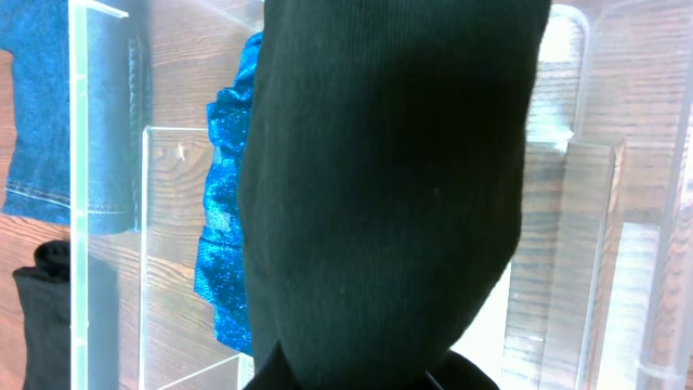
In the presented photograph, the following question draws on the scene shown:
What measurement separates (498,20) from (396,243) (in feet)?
0.166

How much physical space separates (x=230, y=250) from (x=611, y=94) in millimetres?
243

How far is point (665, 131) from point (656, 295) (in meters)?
0.086

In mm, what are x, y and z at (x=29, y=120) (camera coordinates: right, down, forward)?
(-402, -93, 446)

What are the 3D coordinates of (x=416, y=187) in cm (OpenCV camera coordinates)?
(1.5, -0.1, 7.2)

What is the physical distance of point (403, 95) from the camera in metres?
0.070

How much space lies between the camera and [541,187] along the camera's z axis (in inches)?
8.19

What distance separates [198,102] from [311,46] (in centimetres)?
31.5

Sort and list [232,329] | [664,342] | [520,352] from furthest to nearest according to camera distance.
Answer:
[232,329] → [520,352] → [664,342]

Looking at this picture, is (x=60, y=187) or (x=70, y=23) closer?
(x=70, y=23)

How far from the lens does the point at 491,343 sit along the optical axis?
0.733 feet

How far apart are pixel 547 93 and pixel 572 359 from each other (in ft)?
0.511

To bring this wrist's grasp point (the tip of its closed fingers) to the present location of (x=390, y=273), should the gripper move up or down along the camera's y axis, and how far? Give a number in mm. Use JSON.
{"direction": "up", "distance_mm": 19}

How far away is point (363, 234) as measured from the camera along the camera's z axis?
71 millimetres

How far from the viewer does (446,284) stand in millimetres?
74

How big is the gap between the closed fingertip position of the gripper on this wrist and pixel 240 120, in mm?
171

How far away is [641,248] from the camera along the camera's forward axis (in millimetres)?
187

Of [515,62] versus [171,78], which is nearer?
[515,62]

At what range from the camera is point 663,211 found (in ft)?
0.596

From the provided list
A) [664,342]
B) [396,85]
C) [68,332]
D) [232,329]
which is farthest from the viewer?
[68,332]

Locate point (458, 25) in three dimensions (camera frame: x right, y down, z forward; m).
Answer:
(0.023, -0.033, 0.069)

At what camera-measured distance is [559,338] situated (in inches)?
8.14

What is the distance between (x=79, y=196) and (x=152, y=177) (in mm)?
190

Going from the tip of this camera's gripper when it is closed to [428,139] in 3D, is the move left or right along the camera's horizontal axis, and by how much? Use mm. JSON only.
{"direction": "right", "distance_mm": 17}

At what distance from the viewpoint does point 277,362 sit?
61mm

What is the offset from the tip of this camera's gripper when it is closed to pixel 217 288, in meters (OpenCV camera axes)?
(-0.085, 0.030, 0.143)

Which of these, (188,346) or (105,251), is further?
(105,251)
